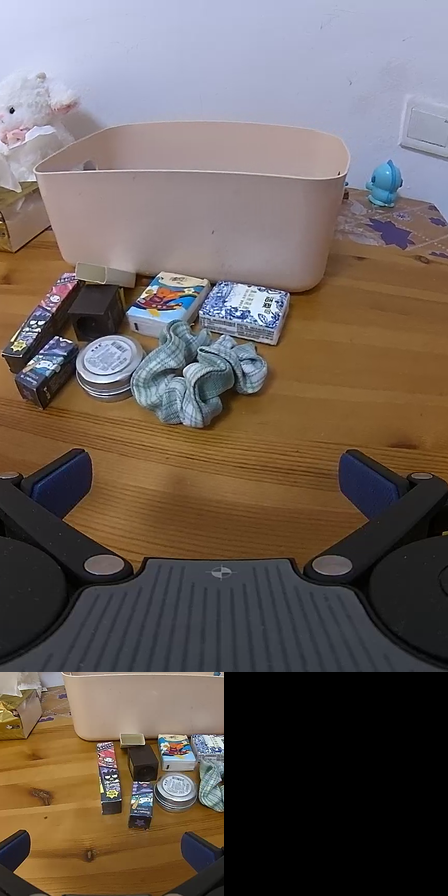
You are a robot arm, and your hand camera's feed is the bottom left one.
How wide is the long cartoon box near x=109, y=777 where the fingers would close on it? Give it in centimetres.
Best guess: 2.4 centimetres.
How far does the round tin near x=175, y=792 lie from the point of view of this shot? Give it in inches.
Its depth is about 10.2 inches.
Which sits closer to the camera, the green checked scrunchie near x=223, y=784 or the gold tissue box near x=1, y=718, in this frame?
The green checked scrunchie, I think.
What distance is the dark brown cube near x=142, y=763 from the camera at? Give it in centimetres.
28.3 centimetres from the camera.
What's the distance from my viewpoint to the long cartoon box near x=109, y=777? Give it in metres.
The depth is 0.278 metres.
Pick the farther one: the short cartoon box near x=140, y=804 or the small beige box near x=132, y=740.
I think the small beige box.
